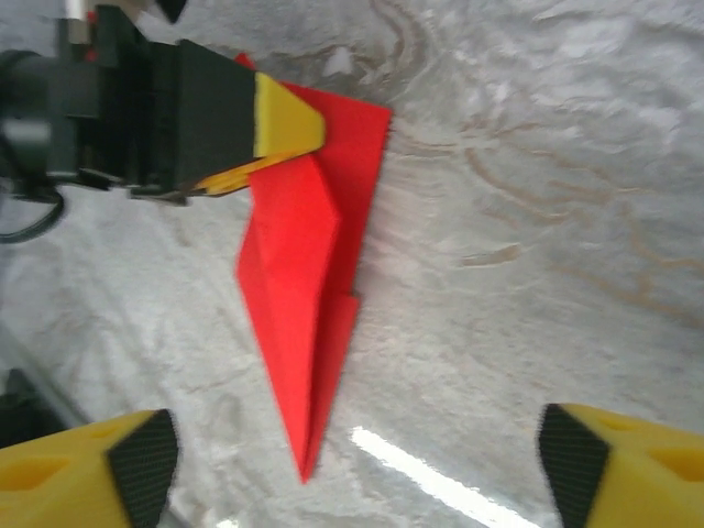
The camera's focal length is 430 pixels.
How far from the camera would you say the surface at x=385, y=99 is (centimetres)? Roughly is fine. Around 22 centimetres
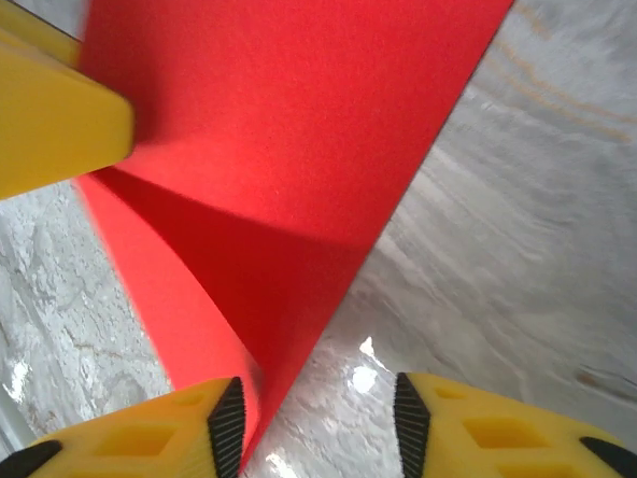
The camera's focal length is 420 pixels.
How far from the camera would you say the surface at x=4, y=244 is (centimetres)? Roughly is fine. Around 23 centimetres
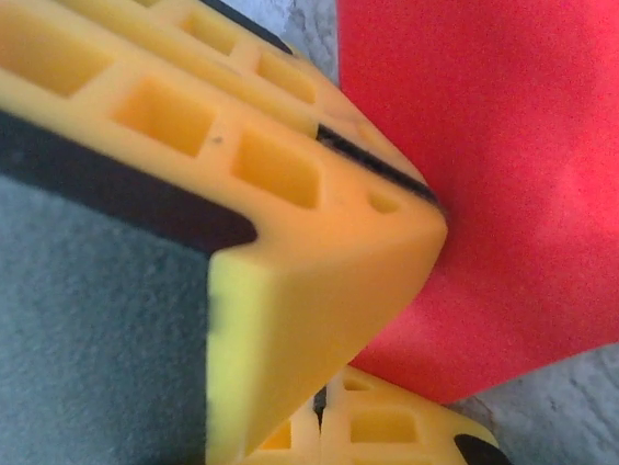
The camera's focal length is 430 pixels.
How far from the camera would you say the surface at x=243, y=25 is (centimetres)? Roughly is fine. Around 7 centimetres
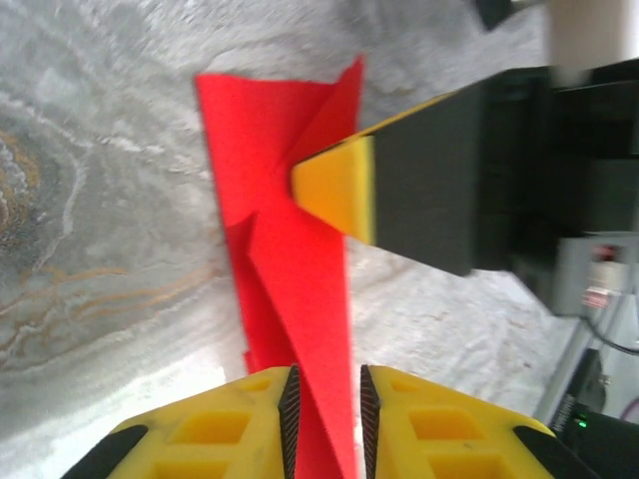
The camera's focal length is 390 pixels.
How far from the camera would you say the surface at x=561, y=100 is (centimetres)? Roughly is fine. Around 11 centimetres
